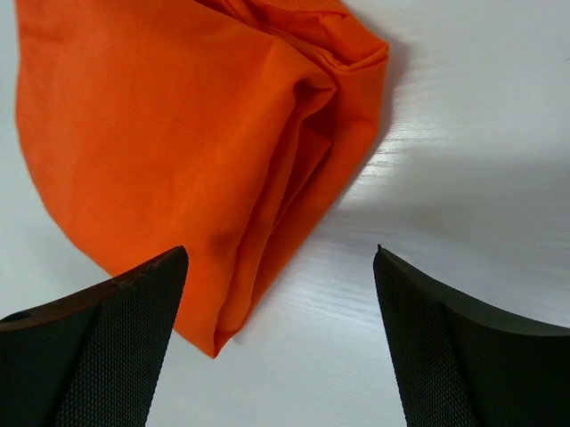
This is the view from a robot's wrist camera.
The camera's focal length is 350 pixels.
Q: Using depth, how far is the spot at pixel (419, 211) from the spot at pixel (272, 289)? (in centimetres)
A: Around 10.0 centimetres.
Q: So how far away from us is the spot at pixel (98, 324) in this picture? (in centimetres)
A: Around 8.4 centimetres.
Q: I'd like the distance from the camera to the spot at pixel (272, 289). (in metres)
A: Around 0.213 metres.
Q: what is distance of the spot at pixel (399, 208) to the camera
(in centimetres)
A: Around 16.5 centimetres.
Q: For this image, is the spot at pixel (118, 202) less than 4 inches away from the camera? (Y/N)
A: N.
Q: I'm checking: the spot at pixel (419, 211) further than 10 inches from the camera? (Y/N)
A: N.
